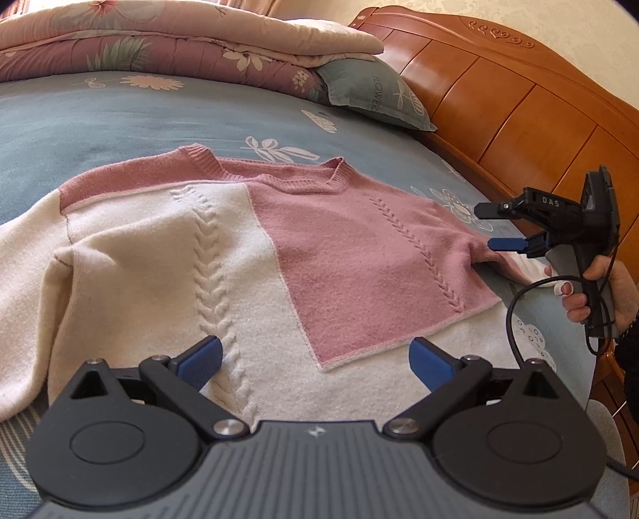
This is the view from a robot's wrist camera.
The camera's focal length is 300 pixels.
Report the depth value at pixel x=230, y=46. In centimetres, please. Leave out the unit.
63.8

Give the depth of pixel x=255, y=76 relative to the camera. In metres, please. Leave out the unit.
0.697

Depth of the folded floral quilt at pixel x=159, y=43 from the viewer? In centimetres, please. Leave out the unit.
51.4

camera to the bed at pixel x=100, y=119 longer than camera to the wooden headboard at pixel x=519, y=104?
No.

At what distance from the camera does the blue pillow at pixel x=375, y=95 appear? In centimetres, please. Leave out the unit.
78.3

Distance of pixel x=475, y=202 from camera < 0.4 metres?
No.

